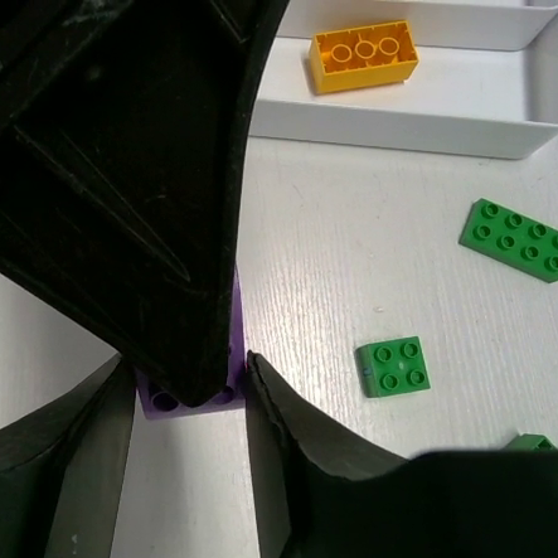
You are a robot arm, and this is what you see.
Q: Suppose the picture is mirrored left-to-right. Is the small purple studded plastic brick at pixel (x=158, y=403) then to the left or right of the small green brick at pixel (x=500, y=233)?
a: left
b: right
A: b
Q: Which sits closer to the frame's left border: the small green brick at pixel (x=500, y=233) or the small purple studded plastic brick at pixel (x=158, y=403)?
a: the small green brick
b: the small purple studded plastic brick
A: b
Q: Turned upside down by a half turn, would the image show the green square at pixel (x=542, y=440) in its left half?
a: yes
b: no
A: a
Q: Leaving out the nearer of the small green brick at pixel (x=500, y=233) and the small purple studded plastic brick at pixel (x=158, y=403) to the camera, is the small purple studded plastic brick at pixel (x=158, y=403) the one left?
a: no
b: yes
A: a
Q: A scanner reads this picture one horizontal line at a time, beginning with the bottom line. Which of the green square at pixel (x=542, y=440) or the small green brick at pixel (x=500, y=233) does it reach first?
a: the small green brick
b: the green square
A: b
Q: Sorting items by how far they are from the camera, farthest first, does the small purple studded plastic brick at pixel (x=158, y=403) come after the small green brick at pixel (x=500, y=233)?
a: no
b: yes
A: b
